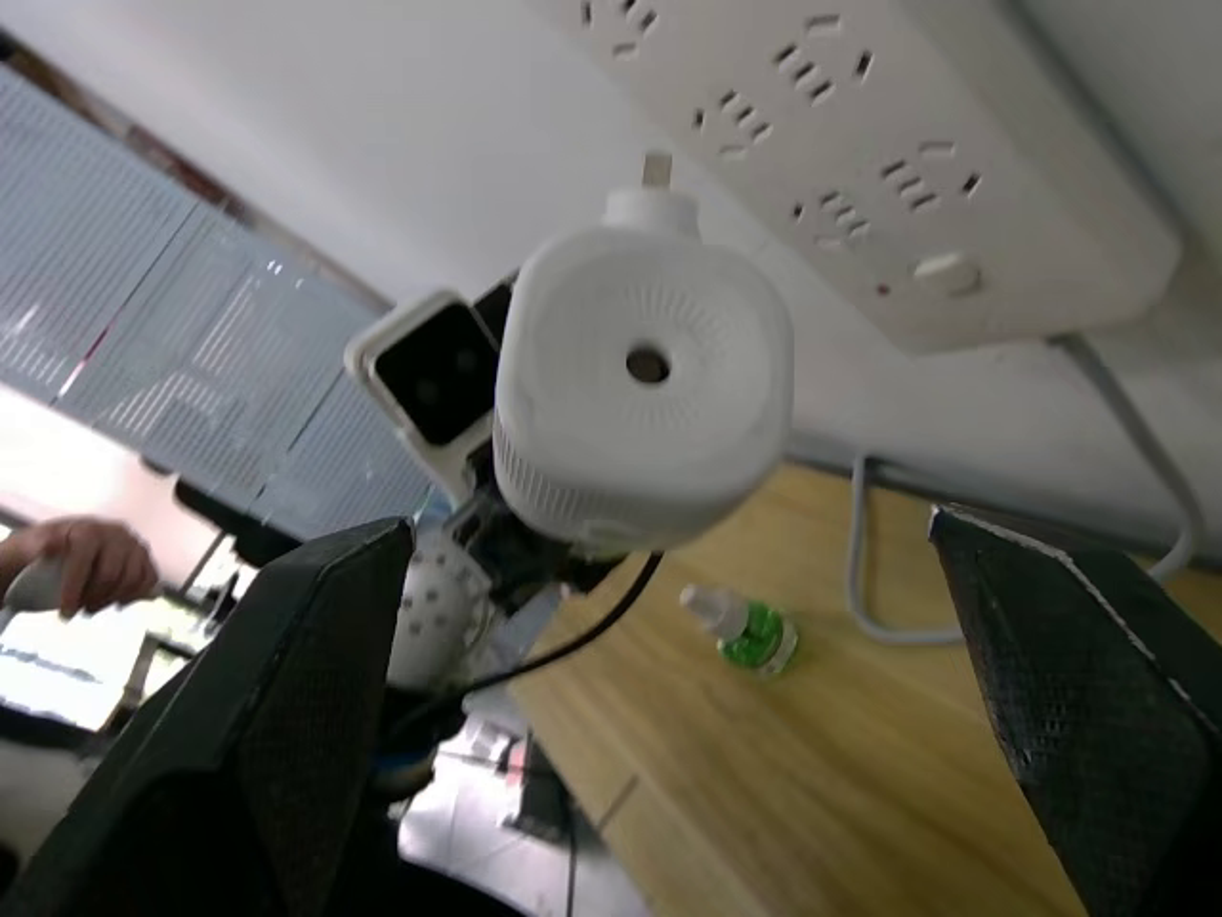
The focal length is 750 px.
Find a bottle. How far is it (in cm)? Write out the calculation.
Position in the image: (757, 639)
Edge pixels: (724, 655), (746, 600)
Size in pixels = sqrt((746 - 724)**2 + (655 - 600)**2) = 59 px
Actual size ~ 3.8 cm
Depth = focal length * actual size / size in pixels = 750 * 3.8 / 59 = 48.3 cm
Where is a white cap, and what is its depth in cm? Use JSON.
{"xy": [722, 610], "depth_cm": 45.1}
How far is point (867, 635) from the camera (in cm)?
43.5
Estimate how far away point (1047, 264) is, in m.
0.198
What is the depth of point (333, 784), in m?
0.075
